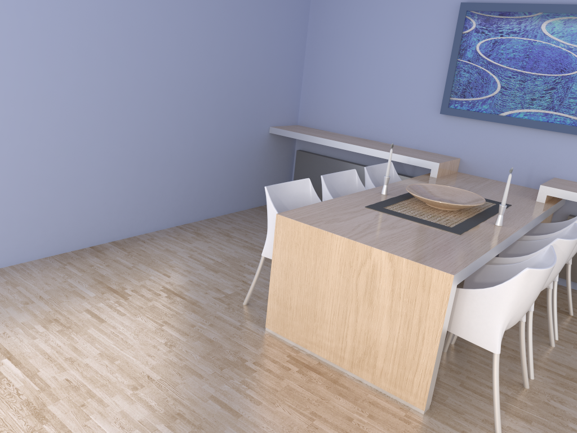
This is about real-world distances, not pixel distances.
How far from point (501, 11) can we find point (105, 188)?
11.0ft

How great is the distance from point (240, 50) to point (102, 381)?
316 cm

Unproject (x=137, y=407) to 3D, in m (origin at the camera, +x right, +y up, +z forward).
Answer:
(-0.66, -0.84, 2.20)

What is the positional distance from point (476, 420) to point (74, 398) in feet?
6.05

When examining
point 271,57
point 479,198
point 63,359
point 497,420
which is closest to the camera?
point 497,420

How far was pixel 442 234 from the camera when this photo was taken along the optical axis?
105 inches

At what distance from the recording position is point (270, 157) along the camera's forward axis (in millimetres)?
5227

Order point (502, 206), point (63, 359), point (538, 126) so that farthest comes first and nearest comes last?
point (538, 126)
point (502, 206)
point (63, 359)

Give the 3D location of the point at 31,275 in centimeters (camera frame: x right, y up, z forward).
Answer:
(-169, -39, 328)

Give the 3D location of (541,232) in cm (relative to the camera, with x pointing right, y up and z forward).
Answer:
(180, -11, 355)

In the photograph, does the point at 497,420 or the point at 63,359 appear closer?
the point at 497,420

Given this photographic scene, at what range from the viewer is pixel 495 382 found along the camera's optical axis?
226 cm

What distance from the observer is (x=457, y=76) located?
4.20 m

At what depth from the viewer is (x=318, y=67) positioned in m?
5.14

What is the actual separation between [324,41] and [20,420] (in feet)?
13.8

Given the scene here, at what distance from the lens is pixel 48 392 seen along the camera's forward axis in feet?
7.35

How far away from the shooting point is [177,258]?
12.4ft

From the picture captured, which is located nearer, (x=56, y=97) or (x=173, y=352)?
(x=173, y=352)

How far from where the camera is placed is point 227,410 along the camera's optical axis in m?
2.24

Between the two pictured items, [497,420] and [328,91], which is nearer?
[497,420]

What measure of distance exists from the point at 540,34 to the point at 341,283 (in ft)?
8.77

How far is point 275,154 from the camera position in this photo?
528 centimetres

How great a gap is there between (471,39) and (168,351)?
11.0 feet
